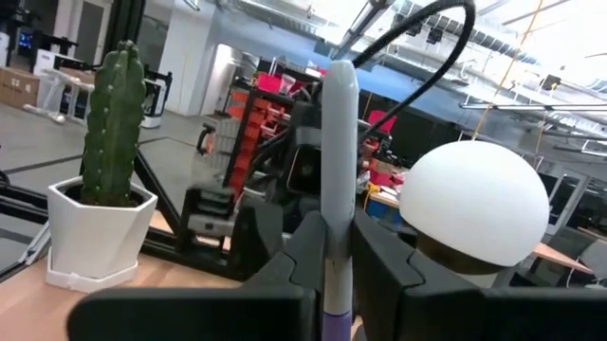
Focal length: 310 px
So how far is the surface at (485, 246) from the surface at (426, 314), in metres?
0.40
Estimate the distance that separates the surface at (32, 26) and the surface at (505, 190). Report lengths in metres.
5.99
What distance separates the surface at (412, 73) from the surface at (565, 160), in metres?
2.65
